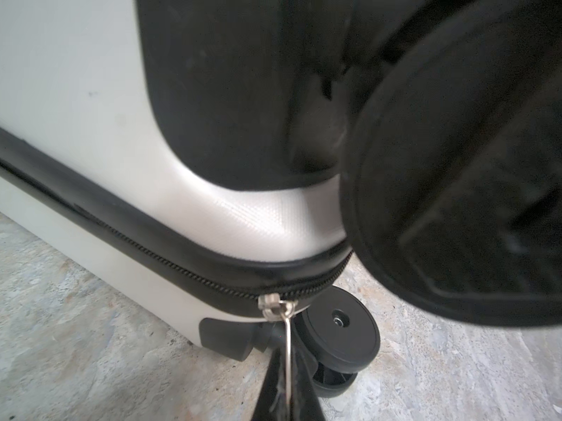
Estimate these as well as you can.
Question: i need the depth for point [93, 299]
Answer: about 18.0 cm

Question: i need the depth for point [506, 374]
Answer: about 19.8 cm

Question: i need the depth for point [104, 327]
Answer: about 16.7 cm

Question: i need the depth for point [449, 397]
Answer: about 17.5 cm

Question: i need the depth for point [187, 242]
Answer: about 8.0 cm

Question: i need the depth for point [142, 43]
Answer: about 5.7 cm

